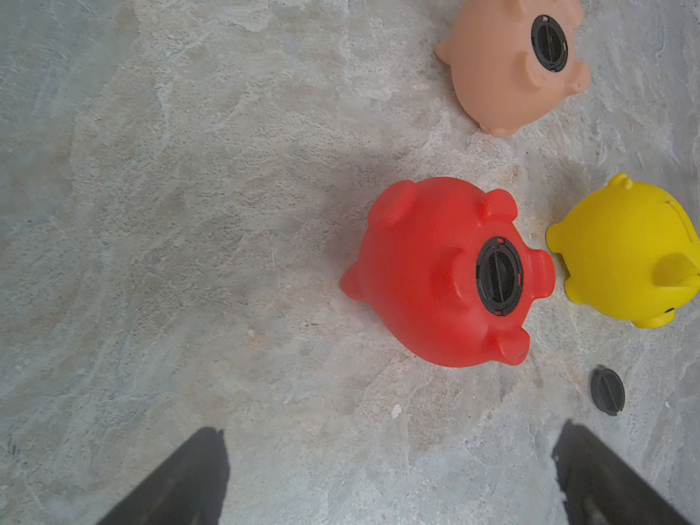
Approach-axis distance from fingertips to the glossy yellow plastic piggy bank at 633,251, please. I need it in cm.

22.4 cm

How far left/right must the TCP travel to sit in line with the glossy yellow plastic piggy bank at 633,251? I need it in cm.

19.9 cm to the right

